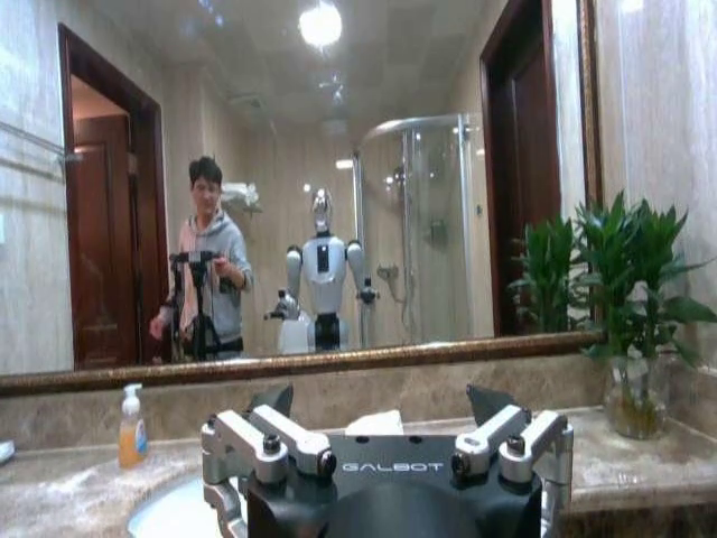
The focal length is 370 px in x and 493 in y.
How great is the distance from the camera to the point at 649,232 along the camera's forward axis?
752 mm

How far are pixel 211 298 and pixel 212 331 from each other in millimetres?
124

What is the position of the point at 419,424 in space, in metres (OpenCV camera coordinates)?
(0.139, 0.283, 0.909)

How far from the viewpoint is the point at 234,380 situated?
35.62 inches

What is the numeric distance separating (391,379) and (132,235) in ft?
5.946

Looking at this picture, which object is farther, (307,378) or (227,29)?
(227,29)

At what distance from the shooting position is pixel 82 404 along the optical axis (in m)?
0.905

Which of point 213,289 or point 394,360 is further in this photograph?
point 213,289

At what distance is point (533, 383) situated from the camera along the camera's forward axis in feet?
2.979

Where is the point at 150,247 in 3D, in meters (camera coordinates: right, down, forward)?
(-1.211, -0.114, 2.038)

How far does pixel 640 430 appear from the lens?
73.6cm

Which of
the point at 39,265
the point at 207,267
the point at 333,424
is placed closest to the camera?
the point at 333,424

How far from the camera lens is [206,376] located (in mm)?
906

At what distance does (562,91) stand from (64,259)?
1.849 m

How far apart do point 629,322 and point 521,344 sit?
8.70 inches

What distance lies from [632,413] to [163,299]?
2142mm

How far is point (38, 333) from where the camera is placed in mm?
1295

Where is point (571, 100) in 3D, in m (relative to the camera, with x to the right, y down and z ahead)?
(0.626, -0.392, 1.087)

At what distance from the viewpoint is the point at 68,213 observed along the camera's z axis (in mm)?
1413

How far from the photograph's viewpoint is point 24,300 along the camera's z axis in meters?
1.247

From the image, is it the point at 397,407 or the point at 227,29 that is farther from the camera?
the point at 227,29

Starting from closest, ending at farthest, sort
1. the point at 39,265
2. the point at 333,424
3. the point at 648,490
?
the point at 648,490 < the point at 333,424 < the point at 39,265

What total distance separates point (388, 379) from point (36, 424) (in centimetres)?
89.6
